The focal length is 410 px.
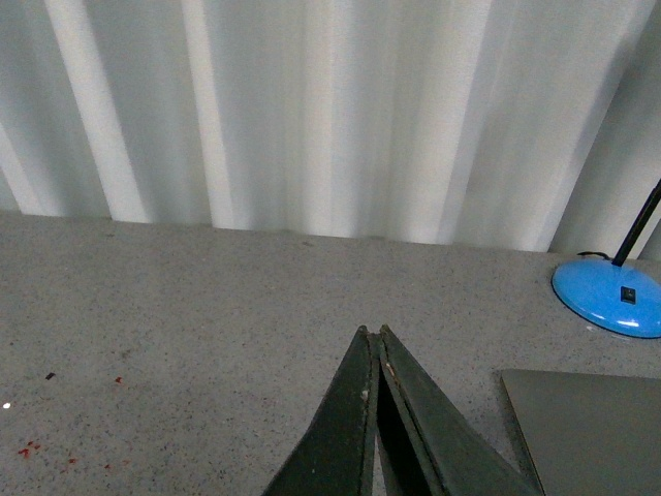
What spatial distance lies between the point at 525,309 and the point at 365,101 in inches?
12.58

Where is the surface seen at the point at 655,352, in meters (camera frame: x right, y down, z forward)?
(0.358, 0.108, 0.449)

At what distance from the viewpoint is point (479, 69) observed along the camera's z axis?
46.6 centimetres

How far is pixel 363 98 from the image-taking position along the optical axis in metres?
0.503

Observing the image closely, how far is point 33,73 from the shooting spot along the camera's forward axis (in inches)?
20.73

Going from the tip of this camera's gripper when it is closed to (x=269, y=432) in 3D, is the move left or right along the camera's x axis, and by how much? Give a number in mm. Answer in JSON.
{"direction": "left", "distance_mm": 59}

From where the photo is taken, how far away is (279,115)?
0.539 meters

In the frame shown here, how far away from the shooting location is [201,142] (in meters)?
0.550

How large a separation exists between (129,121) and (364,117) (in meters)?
0.304

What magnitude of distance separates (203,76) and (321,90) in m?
0.140

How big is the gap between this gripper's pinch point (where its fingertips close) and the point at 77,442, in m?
0.331

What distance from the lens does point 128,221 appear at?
2.035ft

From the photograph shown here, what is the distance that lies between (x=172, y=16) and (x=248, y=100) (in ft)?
0.406

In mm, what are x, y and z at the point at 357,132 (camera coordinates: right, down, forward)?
(36, -155, 525)

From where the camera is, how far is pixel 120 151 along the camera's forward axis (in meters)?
0.551

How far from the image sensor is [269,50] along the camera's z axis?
1.607 feet

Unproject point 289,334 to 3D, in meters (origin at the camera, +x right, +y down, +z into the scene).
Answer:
(-0.042, 0.085, 0.438)

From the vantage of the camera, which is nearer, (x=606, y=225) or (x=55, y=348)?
(x=55, y=348)

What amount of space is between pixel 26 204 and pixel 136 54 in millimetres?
299

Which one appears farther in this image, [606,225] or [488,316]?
[606,225]

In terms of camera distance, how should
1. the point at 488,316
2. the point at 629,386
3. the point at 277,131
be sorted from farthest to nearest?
the point at 277,131
the point at 488,316
the point at 629,386

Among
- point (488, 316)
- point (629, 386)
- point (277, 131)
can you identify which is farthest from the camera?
point (277, 131)

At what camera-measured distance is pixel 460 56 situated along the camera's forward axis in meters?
0.458

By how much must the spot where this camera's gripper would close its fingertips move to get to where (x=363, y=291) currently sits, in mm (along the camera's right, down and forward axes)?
(32, 25, 406)

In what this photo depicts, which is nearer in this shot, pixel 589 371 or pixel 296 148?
pixel 589 371

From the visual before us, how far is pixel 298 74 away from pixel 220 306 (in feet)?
0.962

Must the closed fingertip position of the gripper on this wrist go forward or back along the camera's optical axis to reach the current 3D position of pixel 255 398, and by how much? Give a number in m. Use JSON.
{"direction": "forward", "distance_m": 0.266}
